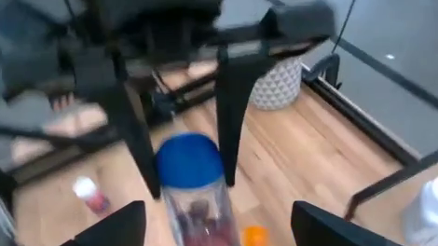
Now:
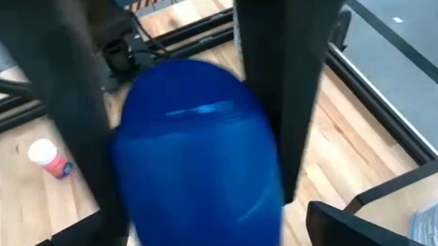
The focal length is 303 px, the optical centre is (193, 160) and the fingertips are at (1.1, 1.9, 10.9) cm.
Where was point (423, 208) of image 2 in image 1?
[409, 203]
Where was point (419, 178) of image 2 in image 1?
[405, 179]
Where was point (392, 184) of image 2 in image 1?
[381, 185]
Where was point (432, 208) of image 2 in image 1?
[414, 200]
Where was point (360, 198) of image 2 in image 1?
[355, 198]
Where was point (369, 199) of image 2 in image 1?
[363, 200]
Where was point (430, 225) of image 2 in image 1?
[414, 215]
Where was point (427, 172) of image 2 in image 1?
[410, 173]
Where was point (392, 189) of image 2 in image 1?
[382, 190]
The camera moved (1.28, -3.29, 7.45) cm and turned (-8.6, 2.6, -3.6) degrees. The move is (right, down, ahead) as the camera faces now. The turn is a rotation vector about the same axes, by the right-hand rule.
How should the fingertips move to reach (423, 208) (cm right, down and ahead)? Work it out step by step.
Same point in image 1: (409, 203)
Lens distortion: small
Without the rotation = (409, 203) rotated by (8.6, -2.6, 3.6) degrees = (385, 169)
Parallax in y = 169 - 208 = -39 px
Pixels from centre = 169 - 160 = 9 px
Depth = (focal length · move down - pixels from centre · move ahead) / parallax = (303 · (-3.29) - 9 · 7.45) / (-39) = (-996.87 - 67.05) / (-39) = -1063.92 / (-39) = 27.3 cm
Right of the camera ≈ 21.1 cm
Down from the camera ≈ 4.3 cm
Offset = (right, down, depth) - fingertips = (21.1, 4.3, 27.3) - (1.1, 1.9, 10.9) = (20.0, 2.4, 16.4) cm
Would the fingertips close on that exact spot? no
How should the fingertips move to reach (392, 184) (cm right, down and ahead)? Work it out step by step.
Same point in image 1: (381, 185)
Lens distortion: small
Without the rotation = (381, 185) rotated by (8.6, -2.6, 3.6) degrees = (361, 150)
Parallax in y = 150 - 184 = -34 px
Pixels from centre = 150 - 160 = -10 px
Depth = (focal length · move down - pixels from centre · move ahead) / parallax = (303 · (-3.29) - (-10) · 7.45) / (-34) = (-996.87 - (-74.5)) / (-34) = -922.37 / (-34) = 27.1 cm
Right of the camera ≈ 18.1 cm
Down from the camera ≈ 2.1 cm
Offset = (right, down, depth) - fingertips = (18.1, 2.1, 27.1) - (1.1, 1.9, 10.9) = (17.0, 0.2, 16.2) cm
Would the fingertips close on that exact spot? no
